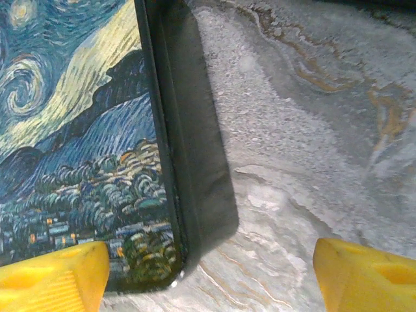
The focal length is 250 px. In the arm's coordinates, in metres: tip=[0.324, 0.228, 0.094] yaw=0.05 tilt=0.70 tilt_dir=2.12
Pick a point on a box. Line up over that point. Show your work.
Box: at (78, 144)
Spot straight below the gripper: (255, 228)
Offset right in the picture ≈ -0.056 m
Offset up in the picture ≈ 0.044 m
Picture right, in the arm's axes = (cos(yaw), sin(yaw)) = (cos(0.05), sin(0.05)) = (0.999, 0.050)
Picture up, in the arm's axes = (-sin(yaw), cos(yaw)) = (-0.050, 0.999)
Move = offset right × picture right + offset up × picture up = -0.056 × (0.999, 0.050) + 0.044 × (-0.050, 0.999) = (-0.058, 0.041) m
Goal = tip + move = (0.324, 0.228) + (-0.058, 0.041) = (0.266, 0.269) m
Length of the move = √((-0.058)² + 0.041²) = 0.071 m
Lined up before the move (within 0.02 m)? 0.071 ≥ 0.02, so no
